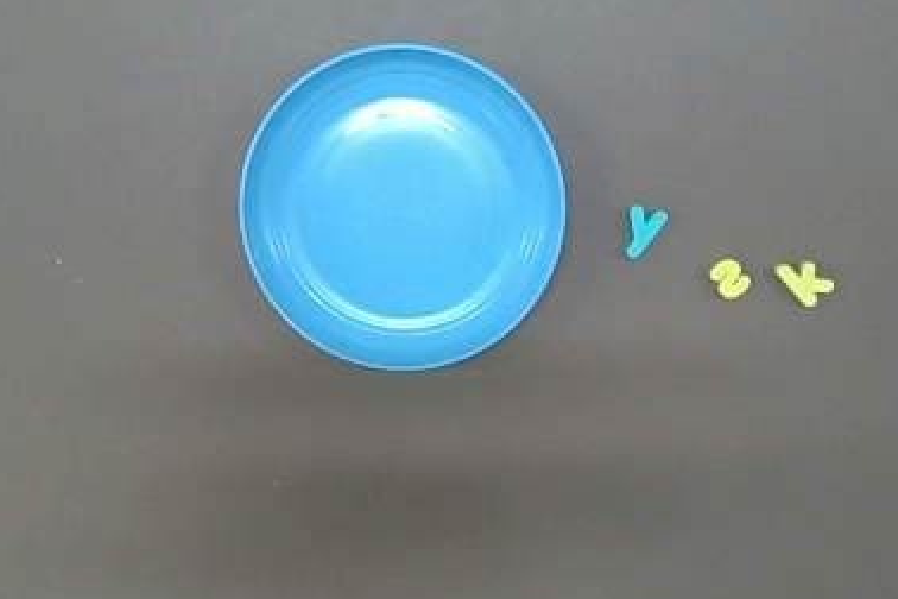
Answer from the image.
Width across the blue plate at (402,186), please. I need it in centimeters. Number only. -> 19.7
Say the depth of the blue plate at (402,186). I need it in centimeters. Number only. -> 57.2
